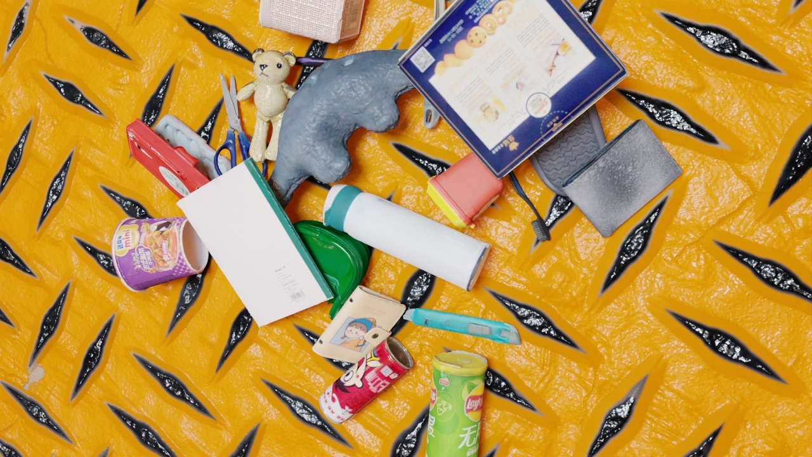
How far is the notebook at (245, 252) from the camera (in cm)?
77.8
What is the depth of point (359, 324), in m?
0.775
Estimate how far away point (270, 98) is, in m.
0.777
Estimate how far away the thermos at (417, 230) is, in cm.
76.5
